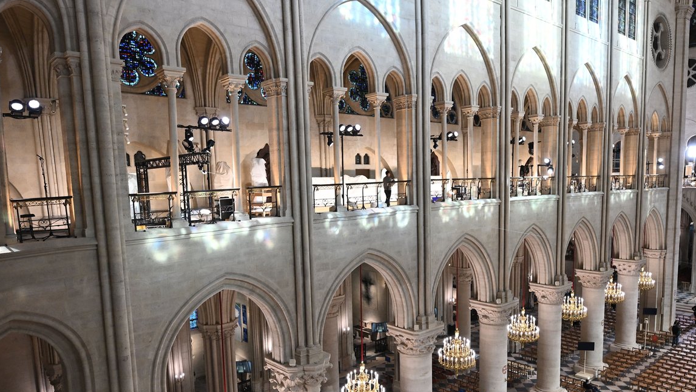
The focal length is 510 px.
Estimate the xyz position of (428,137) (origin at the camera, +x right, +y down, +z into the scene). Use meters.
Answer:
(2.04, -1.45, 13.00)

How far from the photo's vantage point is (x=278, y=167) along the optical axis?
10261 millimetres

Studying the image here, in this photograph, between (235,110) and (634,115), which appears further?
(634,115)

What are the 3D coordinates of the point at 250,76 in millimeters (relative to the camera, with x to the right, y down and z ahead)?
(-3188, -3921, 17569)

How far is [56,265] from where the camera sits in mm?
7666

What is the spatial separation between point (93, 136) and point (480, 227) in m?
10.1

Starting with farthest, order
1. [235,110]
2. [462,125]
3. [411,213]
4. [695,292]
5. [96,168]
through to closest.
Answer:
[695,292] → [462,125] → [411,213] → [235,110] → [96,168]

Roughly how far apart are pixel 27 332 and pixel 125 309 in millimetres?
1329

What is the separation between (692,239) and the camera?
3323 centimetres

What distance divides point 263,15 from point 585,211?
14.0m

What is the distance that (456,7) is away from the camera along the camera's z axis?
1342 centimetres

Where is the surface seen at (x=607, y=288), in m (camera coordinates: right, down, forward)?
(10.24, 3.66, 19.69)

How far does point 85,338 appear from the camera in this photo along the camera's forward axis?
7.89 metres

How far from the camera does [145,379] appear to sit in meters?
8.42

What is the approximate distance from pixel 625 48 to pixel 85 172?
2024cm

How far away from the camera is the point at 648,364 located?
20627 millimetres

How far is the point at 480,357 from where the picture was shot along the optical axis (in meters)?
15.3

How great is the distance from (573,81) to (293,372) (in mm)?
13590

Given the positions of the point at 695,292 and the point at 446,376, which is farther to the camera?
the point at 695,292

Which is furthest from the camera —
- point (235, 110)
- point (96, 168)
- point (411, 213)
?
point (411, 213)

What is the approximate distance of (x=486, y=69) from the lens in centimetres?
1454

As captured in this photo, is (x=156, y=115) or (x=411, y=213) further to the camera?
(x=156, y=115)

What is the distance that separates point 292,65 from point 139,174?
5.34m
